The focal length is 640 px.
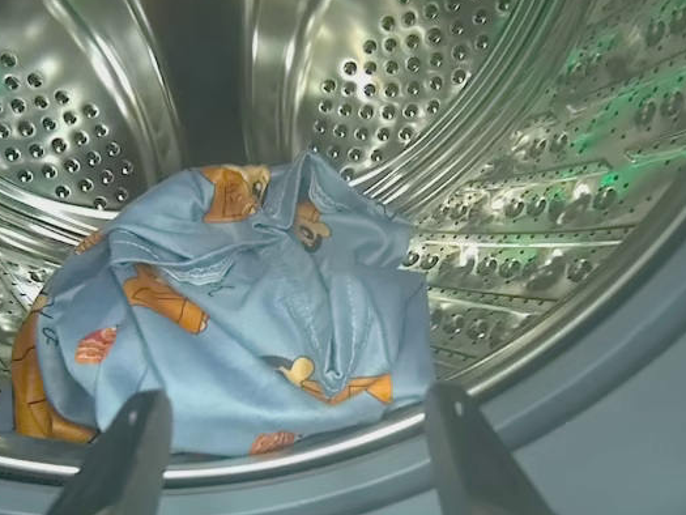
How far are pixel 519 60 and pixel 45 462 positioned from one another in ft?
1.252

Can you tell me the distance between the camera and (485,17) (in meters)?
0.442

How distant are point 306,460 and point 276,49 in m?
0.312

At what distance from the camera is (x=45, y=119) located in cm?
41.7

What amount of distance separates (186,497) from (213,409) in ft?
0.095

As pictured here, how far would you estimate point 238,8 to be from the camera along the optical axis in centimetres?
42.0

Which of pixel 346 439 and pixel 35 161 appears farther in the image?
pixel 35 161

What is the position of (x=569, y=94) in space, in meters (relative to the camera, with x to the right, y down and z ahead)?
(0.141, -0.102, 0.415)

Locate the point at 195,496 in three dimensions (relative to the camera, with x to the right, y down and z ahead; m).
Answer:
(-0.048, 0.077, 0.201)

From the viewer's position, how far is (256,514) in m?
0.198

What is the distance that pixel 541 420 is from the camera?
19.5cm

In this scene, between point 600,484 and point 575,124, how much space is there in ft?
0.931

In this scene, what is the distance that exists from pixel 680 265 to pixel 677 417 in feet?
0.143

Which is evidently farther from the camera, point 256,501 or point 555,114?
point 555,114

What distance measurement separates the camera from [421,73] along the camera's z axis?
0.460 m

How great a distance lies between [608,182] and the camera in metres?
0.364

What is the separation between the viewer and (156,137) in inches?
17.63

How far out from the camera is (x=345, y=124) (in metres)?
0.472

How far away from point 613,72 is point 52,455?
357 mm

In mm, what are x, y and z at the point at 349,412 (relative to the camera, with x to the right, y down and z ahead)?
(2, 53, 216)

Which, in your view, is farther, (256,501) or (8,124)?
(8,124)
